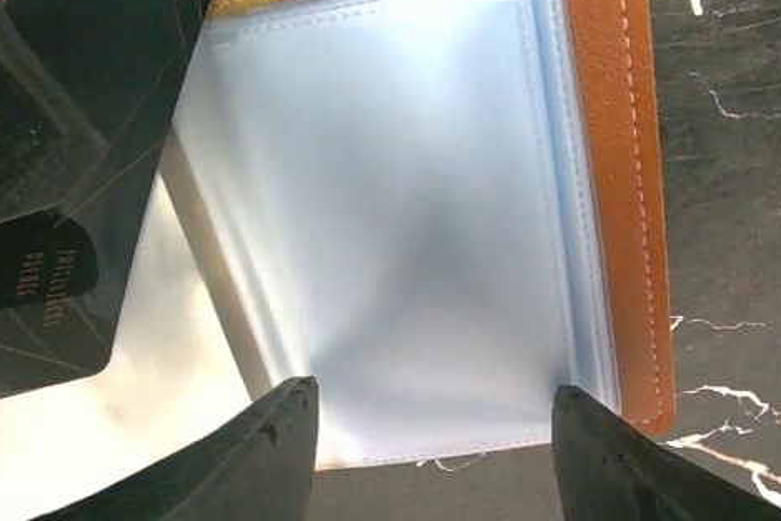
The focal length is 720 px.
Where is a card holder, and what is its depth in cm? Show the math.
Pixel: (413, 124)
Edge pixels: (183, 216), (658, 166)
Apparent size = sqrt((658 - 183)**2 + (216 - 166)**2) = 478 px
Physical size ~ 9.1 cm
Distance from the camera = focal length * physical size / apparent size = 720 * 9.1 / 478 = 13.7 cm
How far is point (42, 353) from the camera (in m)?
0.128
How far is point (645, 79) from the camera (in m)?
0.121
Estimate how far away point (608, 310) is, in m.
0.144
